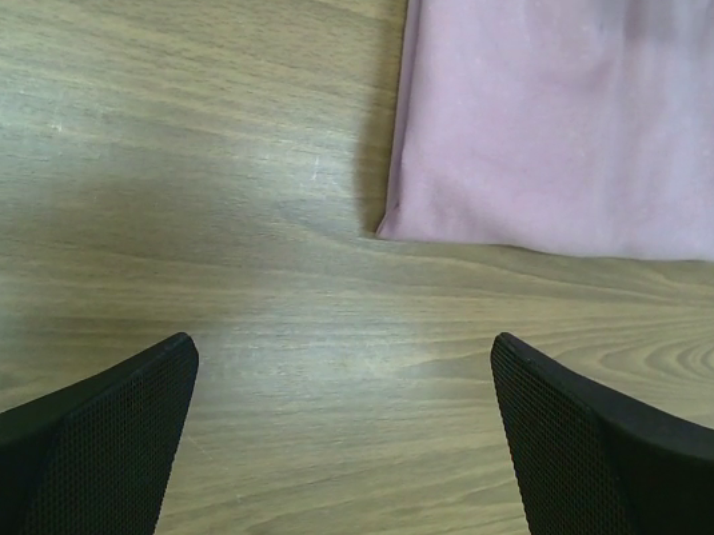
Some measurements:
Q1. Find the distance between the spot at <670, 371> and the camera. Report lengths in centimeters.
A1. Looks like 34.4cm.

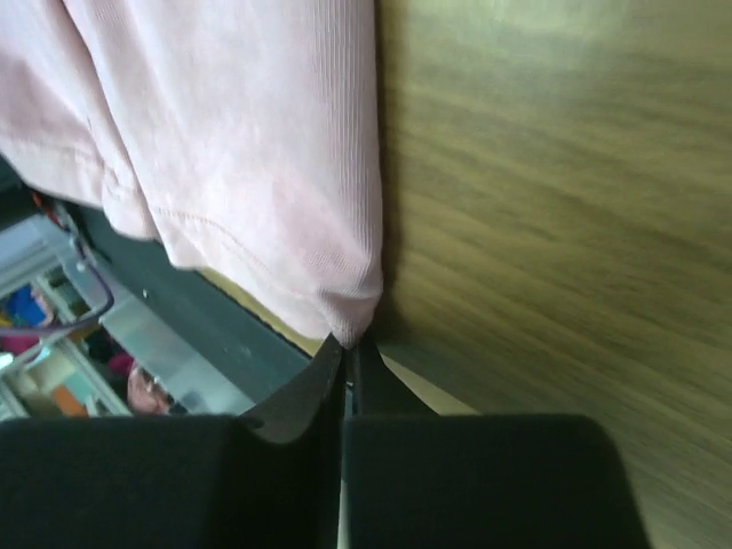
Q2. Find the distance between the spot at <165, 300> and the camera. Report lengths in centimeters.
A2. Looks like 33.9cm.

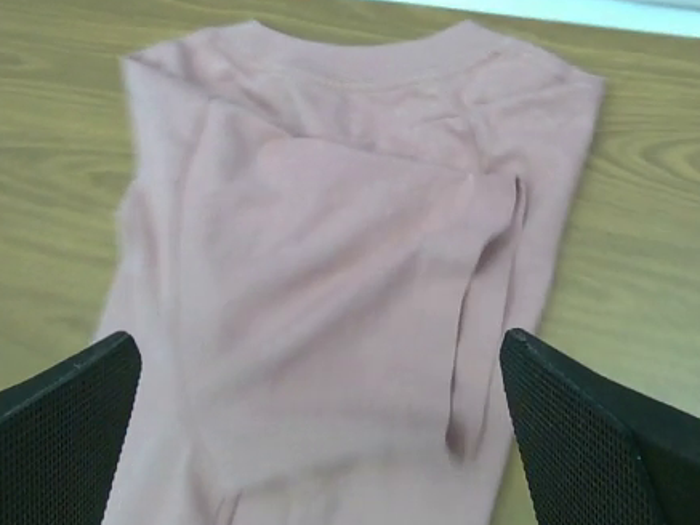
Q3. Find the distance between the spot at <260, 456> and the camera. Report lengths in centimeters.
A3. Looks like 33.7cm.

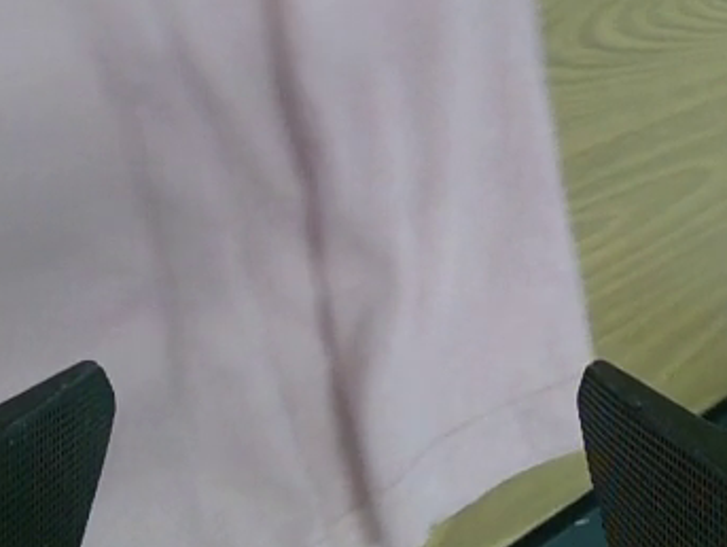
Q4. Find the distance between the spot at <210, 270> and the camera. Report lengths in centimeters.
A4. Looks like 24.7cm.

